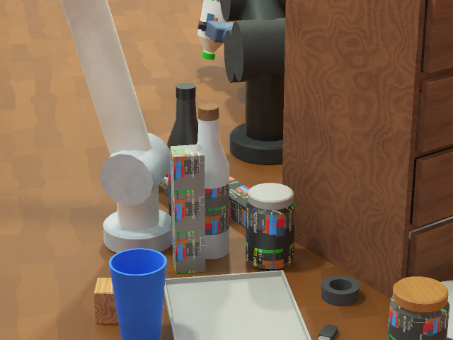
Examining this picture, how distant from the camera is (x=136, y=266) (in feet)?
4.768

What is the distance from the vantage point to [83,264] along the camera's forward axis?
164.2 centimetres

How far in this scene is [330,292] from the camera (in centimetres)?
152.6

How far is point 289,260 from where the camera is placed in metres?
1.624

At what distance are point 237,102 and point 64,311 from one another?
34.46 inches

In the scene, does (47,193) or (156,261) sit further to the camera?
(47,193)

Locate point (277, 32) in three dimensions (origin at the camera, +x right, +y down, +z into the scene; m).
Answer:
(0.088, -0.237, 1.923)

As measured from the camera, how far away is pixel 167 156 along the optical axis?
5.490 ft

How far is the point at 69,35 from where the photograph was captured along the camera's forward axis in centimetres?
274.1

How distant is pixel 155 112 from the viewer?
2.233m

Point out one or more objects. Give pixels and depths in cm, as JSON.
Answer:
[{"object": "bottle", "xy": [214, 183], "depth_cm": 160.9}, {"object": "plug", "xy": [328, 332], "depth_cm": 145.0}]

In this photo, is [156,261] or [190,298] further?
[190,298]

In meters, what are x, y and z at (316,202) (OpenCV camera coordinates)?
(0.133, 0.047, 1.638)

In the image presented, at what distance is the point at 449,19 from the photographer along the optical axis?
139.0 centimetres

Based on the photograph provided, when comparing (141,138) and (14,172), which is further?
(14,172)

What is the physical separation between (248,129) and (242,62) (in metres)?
0.143

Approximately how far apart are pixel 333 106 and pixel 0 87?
104.3cm

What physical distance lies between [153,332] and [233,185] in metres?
0.433
